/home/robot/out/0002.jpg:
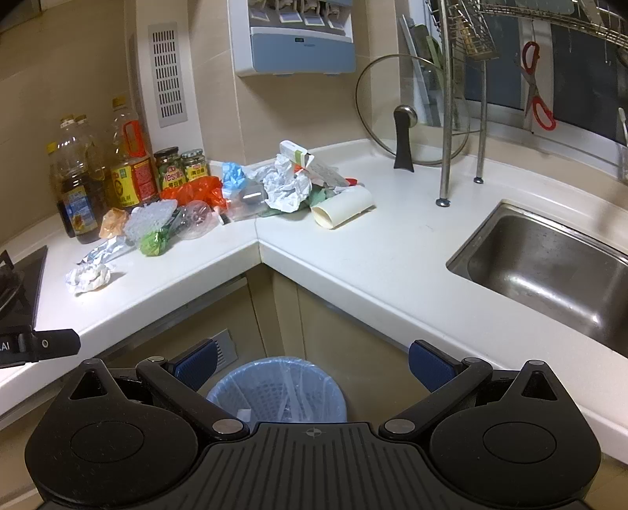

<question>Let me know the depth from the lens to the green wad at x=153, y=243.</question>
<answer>About 0.406 meters</answer>
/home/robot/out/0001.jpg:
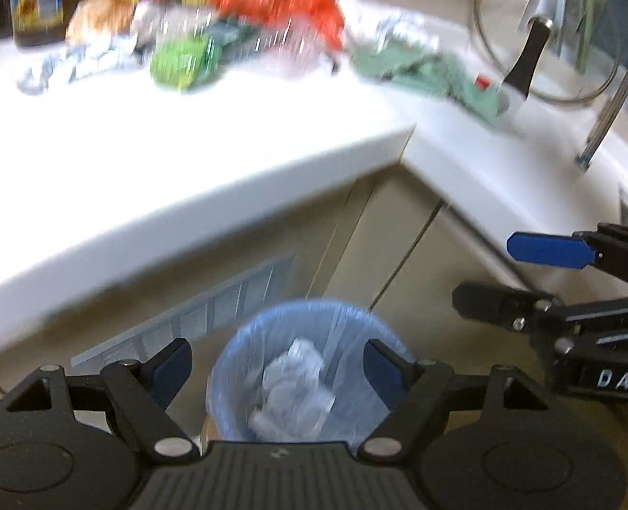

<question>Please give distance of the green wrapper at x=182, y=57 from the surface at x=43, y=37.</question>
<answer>About 0.230 meters</answer>
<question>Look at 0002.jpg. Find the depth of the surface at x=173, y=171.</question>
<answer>About 0.635 meters</answer>
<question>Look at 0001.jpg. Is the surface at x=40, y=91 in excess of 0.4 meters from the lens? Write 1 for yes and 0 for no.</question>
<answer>0</answer>
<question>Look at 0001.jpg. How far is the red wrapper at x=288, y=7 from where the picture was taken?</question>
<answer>About 0.301 meters</answer>
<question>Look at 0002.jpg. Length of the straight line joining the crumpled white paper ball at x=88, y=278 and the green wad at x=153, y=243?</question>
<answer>About 0.118 meters</answer>
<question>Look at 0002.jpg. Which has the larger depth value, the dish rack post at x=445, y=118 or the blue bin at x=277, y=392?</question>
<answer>The blue bin</answer>
